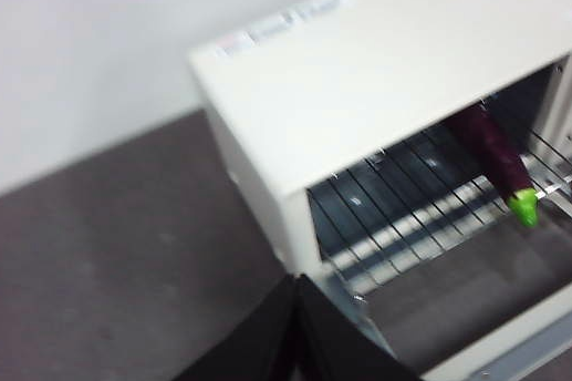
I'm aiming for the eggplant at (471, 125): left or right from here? right
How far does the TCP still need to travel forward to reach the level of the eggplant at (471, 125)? 36.9 cm
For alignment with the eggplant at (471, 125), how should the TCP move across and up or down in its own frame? 16.8 cm to the right, then 4.0 cm down
